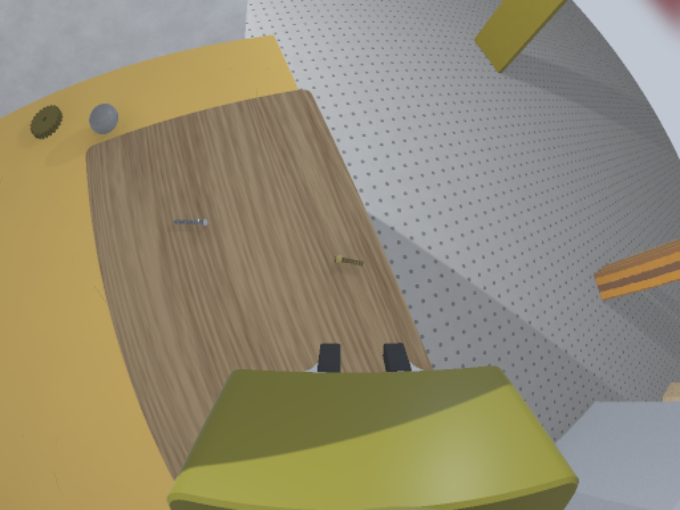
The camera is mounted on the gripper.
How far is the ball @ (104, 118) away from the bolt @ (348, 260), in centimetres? About 34.4 cm.
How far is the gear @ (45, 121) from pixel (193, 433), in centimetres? Best guess: 44.3 cm.
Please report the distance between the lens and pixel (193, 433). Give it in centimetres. 29.3 cm, roughly.
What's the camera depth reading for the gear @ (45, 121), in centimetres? Roughly 31.8 cm.
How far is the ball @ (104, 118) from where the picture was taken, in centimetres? About 32.1 cm.
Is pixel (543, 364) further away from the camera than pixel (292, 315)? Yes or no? Yes
